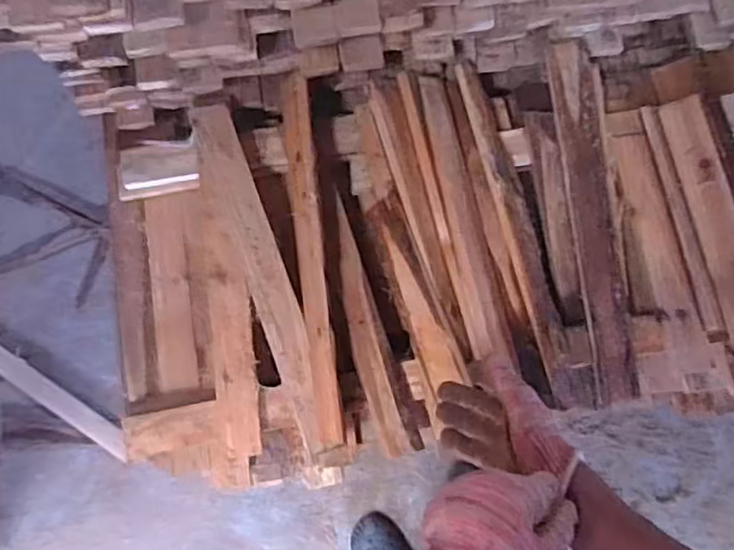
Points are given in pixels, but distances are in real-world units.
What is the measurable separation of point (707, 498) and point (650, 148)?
0.756m

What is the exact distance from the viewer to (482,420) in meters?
0.669

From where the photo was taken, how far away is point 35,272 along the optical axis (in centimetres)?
135.1

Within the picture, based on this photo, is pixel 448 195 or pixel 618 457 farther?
pixel 618 457

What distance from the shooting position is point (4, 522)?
126.8cm

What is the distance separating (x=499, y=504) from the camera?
454mm

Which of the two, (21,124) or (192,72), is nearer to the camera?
(192,72)

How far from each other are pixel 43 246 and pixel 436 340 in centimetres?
94.4

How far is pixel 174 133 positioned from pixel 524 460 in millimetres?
702

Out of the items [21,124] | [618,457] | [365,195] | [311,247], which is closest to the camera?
[311,247]

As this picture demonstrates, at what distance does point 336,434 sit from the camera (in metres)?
0.805

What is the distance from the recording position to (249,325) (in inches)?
34.30

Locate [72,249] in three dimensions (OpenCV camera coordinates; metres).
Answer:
(-0.620, -0.054, 1.364)

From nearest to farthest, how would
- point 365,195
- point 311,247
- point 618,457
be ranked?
point 311,247, point 365,195, point 618,457

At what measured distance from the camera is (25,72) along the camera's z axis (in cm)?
145.0

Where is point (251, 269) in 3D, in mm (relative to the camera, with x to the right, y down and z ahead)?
(-157, -7, 876)

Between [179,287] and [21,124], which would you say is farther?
[21,124]

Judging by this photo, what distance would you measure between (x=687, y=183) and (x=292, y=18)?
576 millimetres

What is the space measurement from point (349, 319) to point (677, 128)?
53.0 cm

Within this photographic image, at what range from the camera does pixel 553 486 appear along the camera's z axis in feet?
1.577

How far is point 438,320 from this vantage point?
84.0cm

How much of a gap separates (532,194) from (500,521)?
1.938 feet

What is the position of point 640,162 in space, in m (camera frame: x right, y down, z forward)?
(0.389, -0.160, 0.919)
